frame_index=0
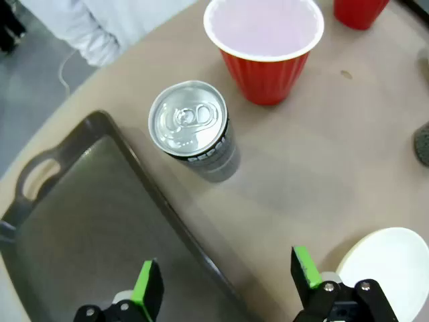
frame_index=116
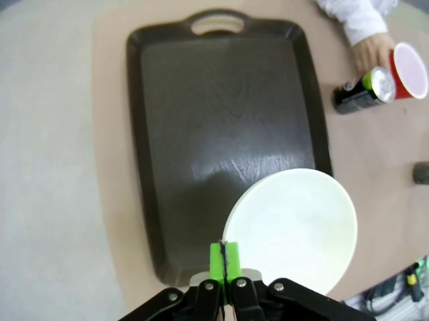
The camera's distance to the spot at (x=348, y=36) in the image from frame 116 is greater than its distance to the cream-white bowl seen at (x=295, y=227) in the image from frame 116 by 0.17 m.
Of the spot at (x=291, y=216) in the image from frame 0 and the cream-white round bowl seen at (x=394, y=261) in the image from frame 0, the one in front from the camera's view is the cream-white round bowl seen at (x=394, y=261) in the image from frame 0.
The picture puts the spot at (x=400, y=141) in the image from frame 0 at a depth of 0.22 m.
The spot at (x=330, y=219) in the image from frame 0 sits 0.22 m from the camera.
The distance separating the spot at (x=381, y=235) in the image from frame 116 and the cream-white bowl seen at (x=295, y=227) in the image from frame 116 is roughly 0.36 m.
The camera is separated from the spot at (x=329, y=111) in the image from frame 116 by 0.37 m.
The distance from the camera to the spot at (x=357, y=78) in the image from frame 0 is 0.25 m.
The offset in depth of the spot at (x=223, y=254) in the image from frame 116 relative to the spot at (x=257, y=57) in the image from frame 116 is -0.24 m.
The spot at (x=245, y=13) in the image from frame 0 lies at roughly 0.17 m from the camera.
